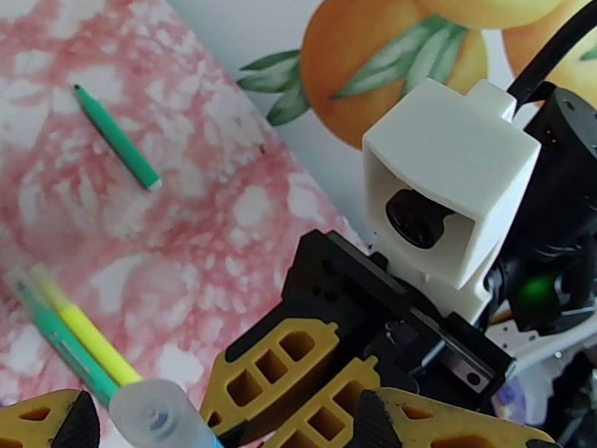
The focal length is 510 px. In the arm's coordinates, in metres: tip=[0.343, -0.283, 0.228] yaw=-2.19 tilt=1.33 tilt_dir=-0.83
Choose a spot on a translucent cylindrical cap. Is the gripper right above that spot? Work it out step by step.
Translucent cylindrical cap: at (151, 411)
Where the gripper would land: (191, 401)
Offset right in the image ≈ -0.010 m
Offset up in the image ≈ -0.005 m
Image right, in the arm's axes = (cos(yaw), sin(yaw)) = (cos(-2.19), sin(-2.19)) = (-0.580, -0.814)
Image up, in the arm's axes = (-sin(yaw), cos(yaw)) = (0.814, -0.580)
Move = offset right · image right + offset up · image up = -0.010 · (-0.580, -0.814) + (-0.005) · (0.814, -0.580) = (0.002, 0.011) m
New position = tip + move = (0.343, -0.283) + (0.002, 0.011) = (0.345, -0.272) m
Distance to move = √(0.002² + 0.011²) = 0.011 m
Lined up (within 0.02 m)? 0.011 < 0.02, so yes
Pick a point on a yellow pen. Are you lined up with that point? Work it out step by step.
Yellow pen: at (95, 343)
Where the gripper would land: (191, 401)
Offset right in the image ≈ 0.088 m (as if seen from straight overhead; perspective puts the point's pixel left of the landing spot)
Offset up in the image ≈ 0.108 m
Image right, in the arm's axes = (cos(yaw), sin(yaw)) = (cos(-2.19), sin(-2.19)) = (-0.580, -0.814)
Image up, in the arm's axes = (-sin(yaw), cos(yaw)) = (0.814, -0.580)
Move = offset right · image right + offset up · image up = 0.088 · (-0.580, -0.814) + 0.108 · (0.814, -0.580) = (0.037, -0.134) m
New position = tip + move = (0.343, -0.283) + (0.037, -0.134) = (0.380, -0.417) m
Distance to move = √(0.037² + (-0.134)²) = 0.139 m
Lined up (within 0.02 m)? 0.139 ≥ 0.02, so no
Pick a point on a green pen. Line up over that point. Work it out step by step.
Green pen: at (102, 120)
Where the gripper would land: (191, 401)
Offset right in the image ≈ 0.063 m (as if seen from straight overhead; perspective puts the point's pixel left of the landing spot)
Offset up in the image ≈ 0.314 m
Image right, in the arm's axes = (cos(yaw), sin(yaw)) = (cos(-2.19), sin(-2.19)) = (-0.580, -0.814)
Image up, in the arm's axes = (-sin(yaw), cos(yaw)) = (0.814, -0.580)
Move = offset right · image right + offset up · image up = 0.063 · (-0.580, -0.814) + 0.314 · (0.814, -0.580) = (0.219, -0.233) m
New position = tip + move = (0.343, -0.283) + (0.219, -0.233) = (0.562, -0.516) m
Distance to move = √(0.219² + (-0.233)²) = 0.320 m
Already lined up (within 0.02 m)? 0.320 ≥ 0.02, so no
